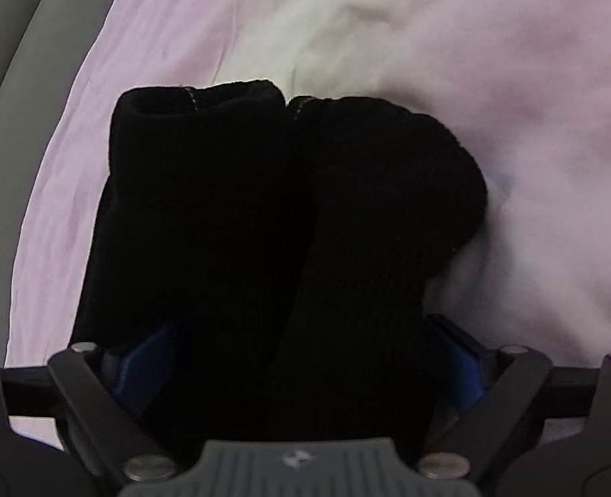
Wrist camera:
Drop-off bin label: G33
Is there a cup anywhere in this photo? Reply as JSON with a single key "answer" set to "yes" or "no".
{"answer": "no"}

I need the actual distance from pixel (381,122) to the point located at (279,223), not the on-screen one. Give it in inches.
My estimate is 1.5 inches.

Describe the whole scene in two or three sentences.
A black, soft-looking fabric item with two long parts lies side by side on pale pink cloth. The jaws of a dark gripper with blue inner pads reach in from the bottom of the view, on either side of the fabric. A strip of grey surface shows at the upper left.

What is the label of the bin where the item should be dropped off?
The drop-off bin is labelled G33.

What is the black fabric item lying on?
On pale pink cloth

